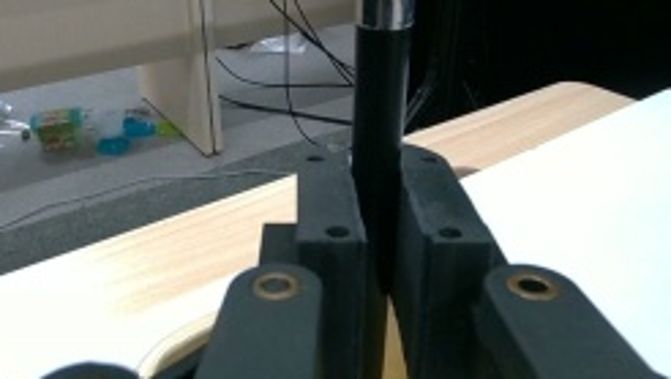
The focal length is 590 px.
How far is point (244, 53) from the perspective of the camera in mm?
2326

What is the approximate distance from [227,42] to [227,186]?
1.320 feet

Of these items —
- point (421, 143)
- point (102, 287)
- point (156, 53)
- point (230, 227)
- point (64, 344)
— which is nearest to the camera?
point (64, 344)

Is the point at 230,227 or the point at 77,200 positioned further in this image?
the point at 77,200

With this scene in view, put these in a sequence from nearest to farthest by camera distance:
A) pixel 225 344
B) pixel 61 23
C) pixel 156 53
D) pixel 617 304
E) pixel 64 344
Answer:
pixel 225 344
pixel 64 344
pixel 617 304
pixel 61 23
pixel 156 53

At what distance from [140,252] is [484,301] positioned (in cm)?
31.9

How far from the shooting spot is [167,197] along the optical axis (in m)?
1.599

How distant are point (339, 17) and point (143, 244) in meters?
1.516

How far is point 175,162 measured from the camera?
5.753ft

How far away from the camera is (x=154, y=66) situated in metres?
1.851

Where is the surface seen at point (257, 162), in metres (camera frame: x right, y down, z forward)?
(-0.233, -0.083, 1.755)

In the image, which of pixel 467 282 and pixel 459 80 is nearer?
pixel 467 282

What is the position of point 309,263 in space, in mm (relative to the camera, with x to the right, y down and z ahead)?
(-4, 10, 80)

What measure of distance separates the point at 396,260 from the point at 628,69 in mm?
1164

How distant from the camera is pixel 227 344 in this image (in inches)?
2.45

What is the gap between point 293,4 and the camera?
5.388ft

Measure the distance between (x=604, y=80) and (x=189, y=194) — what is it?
105.3cm

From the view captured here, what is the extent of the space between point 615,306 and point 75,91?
2132 mm

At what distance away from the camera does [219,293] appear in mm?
303

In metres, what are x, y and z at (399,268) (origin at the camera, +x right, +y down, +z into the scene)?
(0.010, 0.013, 0.096)

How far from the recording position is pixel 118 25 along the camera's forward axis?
1.429m

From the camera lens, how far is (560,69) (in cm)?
123.1

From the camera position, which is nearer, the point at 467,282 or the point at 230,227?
the point at 467,282
